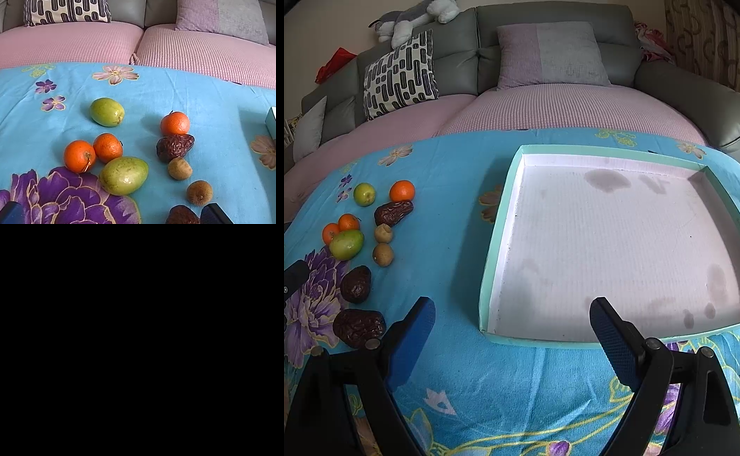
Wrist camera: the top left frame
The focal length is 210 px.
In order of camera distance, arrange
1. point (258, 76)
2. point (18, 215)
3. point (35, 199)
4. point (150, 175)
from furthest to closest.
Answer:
point (258, 76)
point (150, 175)
point (35, 199)
point (18, 215)

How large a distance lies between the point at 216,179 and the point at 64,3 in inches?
32.96

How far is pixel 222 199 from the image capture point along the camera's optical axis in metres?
0.199

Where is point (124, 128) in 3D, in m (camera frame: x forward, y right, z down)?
(0.288, -0.018, 0.022)

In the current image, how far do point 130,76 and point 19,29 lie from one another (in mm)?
676

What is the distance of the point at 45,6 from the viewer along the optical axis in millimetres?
750

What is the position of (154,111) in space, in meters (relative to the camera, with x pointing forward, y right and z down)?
(0.318, 0.025, 0.000)

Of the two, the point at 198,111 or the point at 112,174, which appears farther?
the point at 198,111

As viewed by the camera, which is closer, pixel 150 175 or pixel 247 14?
pixel 150 175

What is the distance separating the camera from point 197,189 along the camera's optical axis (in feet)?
0.618

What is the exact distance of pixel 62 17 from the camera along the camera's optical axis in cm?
77.4

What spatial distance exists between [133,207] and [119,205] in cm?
1.5

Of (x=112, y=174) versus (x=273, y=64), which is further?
(x=273, y=64)

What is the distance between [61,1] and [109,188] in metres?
0.822

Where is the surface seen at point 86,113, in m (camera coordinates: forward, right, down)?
(0.307, -0.075, 0.001)

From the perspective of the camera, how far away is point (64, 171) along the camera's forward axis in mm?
216

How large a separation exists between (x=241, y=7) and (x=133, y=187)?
850 millimetres

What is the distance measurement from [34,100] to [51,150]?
126 millimetres

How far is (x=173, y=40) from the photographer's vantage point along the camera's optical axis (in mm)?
636

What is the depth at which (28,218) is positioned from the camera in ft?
0.528

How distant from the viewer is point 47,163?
22.1 cm

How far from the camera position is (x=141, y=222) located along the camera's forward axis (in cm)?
17.5

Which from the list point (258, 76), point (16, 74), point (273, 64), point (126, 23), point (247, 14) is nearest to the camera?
point (16, 74)
